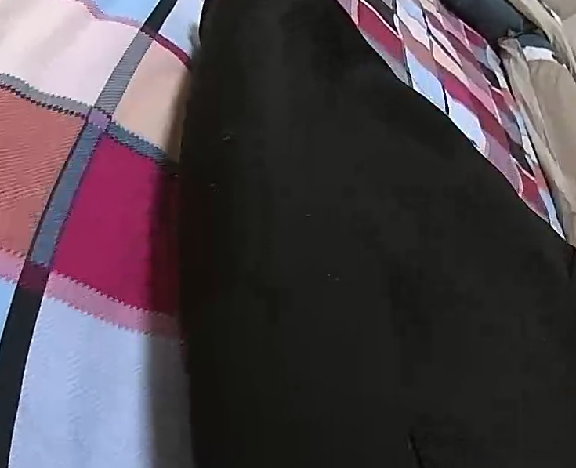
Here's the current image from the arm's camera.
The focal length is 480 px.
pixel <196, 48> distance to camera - 0.211 meters
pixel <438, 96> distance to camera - 0.446 meters
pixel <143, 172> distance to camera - 0.155 meters
